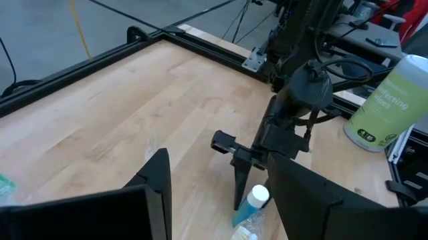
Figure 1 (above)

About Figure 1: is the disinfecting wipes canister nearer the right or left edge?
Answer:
right
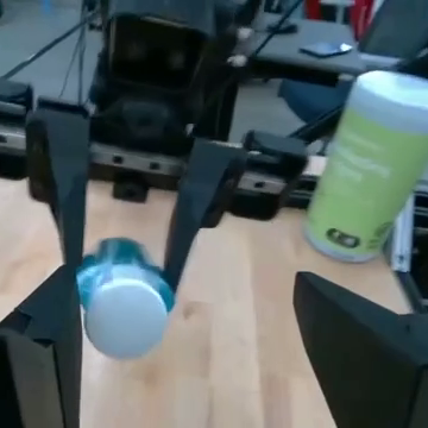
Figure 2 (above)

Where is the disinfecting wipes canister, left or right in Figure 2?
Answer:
right
